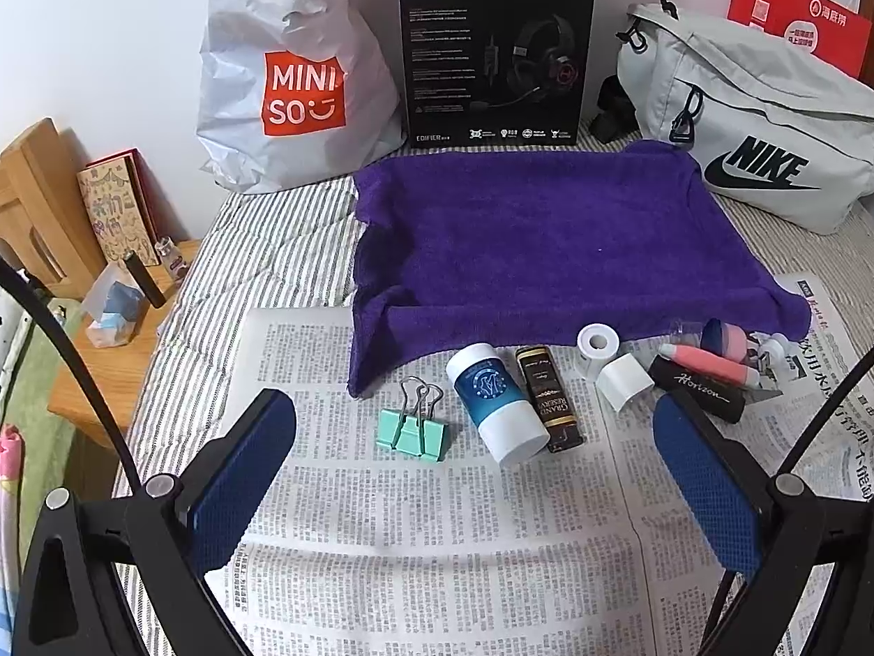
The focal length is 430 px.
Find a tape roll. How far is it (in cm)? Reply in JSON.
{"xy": [596, 341], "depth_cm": 28.4}
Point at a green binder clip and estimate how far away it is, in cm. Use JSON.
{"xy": [411, 433], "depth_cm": 24.8}
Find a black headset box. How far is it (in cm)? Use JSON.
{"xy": [496, 33], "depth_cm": 41.1}
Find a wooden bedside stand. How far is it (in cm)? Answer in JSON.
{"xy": [116, 370], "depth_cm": 45.6}
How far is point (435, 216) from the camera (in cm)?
40.9
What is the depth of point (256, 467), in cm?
8.1
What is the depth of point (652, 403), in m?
0.275
